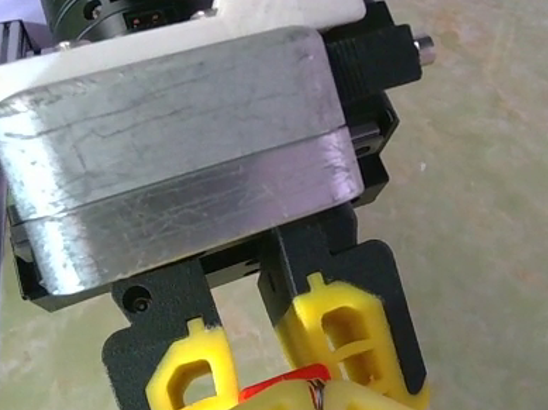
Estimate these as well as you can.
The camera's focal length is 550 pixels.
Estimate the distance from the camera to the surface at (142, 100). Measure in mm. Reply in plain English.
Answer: 65 millimetres.
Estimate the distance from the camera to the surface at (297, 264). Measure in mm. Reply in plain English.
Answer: 127 millimetres.
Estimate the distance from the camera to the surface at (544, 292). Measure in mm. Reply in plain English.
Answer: 392 millimetres.
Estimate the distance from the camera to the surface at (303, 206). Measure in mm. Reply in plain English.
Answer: 73 millimetres.
